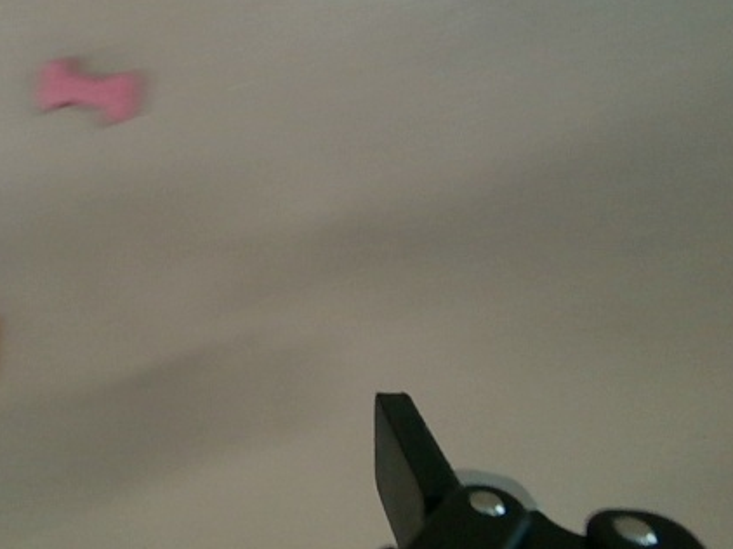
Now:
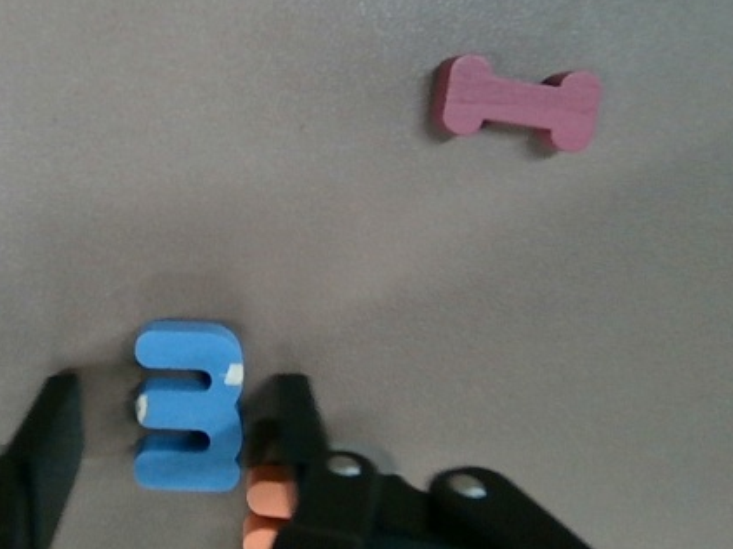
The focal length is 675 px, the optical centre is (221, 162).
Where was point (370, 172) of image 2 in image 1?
[0, 131]
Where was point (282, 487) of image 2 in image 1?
out of view
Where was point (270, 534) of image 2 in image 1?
out of view
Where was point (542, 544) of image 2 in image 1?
on the gripper
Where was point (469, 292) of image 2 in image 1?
[62, 206]
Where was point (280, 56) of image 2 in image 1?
out of view
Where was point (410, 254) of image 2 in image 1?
[26, 181]
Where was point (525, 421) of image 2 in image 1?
[100, 285]
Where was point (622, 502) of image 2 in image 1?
[160, 336]
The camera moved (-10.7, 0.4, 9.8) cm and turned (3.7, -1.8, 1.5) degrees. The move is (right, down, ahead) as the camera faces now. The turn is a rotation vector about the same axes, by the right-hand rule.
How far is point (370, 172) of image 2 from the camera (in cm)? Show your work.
Match in image 1: (0, 131)
Lens distortion: small
Corrected for the turn = (0, 131) rotated by (-3.7, 1.8, -1.5) degrees = (23, 180)
Parallax in x = 23 - 370 = -347 px
Pixels from centre = 23 - 221 = -198 px
Depth = (focal length * move right - pixels from centre * move ahead) / parallax = (675 * (-10.7) - (-198) * 9.8) / (-347) = (-7222.5 - (-1940.4)) / (-347) = -5282.1 / (-347) = 15.2 cm
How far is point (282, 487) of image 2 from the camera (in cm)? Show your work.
Match in image 1: out of view, so can't triangulate
Depth: about 14.9 cm
